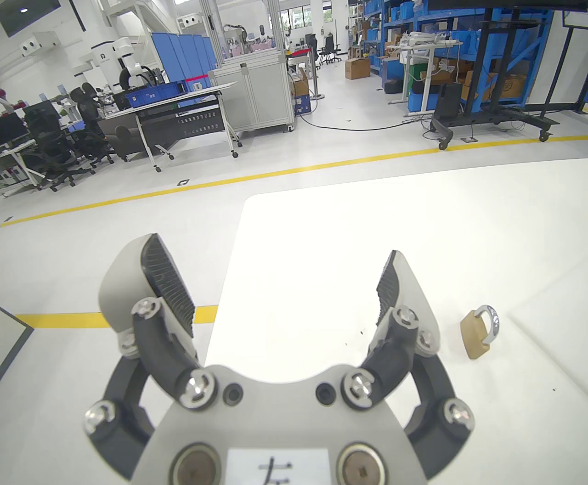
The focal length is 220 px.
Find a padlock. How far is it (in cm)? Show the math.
Position in the image: (478, 332)
Endpoints: (474, 310), (487, 350)
Size in the image = sqrt((487 - 474)**2 + (350 - 310)**2) = 42 px
Real size ~ 4.3 cm
Distance = focal length * real size / size in the image = 220 * 4.3 / 42 = 22.5 cm
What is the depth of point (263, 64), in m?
2.536
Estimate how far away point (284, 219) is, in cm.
45.6
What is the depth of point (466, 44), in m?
2.084
